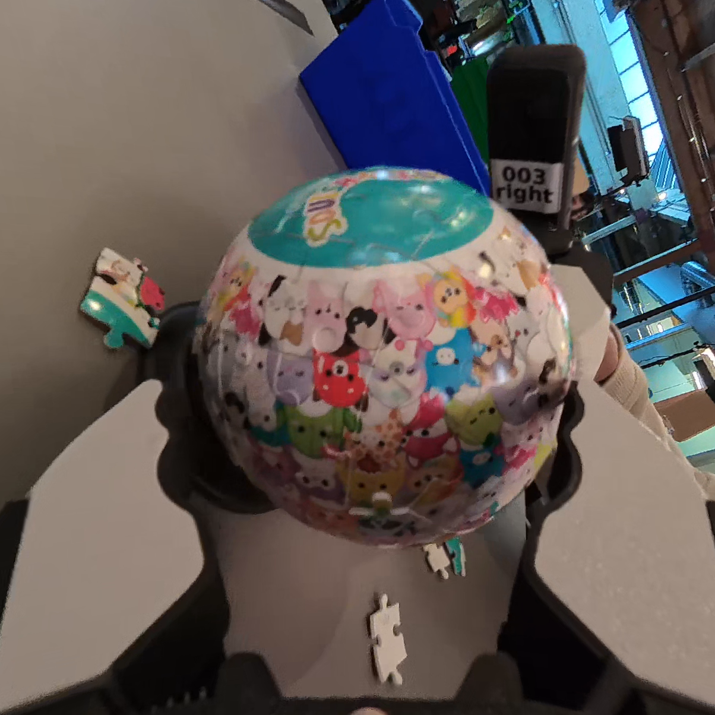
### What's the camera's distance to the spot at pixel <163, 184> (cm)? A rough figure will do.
Measured from the camera, the spot at pixel <163, 184> is 22 centimetres away.

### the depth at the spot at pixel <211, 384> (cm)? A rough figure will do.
Looking through the camera, the spot at pixel <211, 384> is about 13 centimetres away.

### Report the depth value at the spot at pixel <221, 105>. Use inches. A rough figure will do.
Seen from the camera, the spot at pixel <221, 105> lies at a depth of 12 inches.

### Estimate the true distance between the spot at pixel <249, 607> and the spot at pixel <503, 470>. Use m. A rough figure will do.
A string stretched from the spot at pixel <249, 607> to the spot at pixel <503, 470> would measure 0.10 metres.

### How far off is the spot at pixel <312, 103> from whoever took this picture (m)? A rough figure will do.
Along the camera's viewing axis, the spot at pixel <312, 103> is 0.46 metres out.

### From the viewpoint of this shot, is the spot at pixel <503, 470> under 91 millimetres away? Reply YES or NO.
NO.

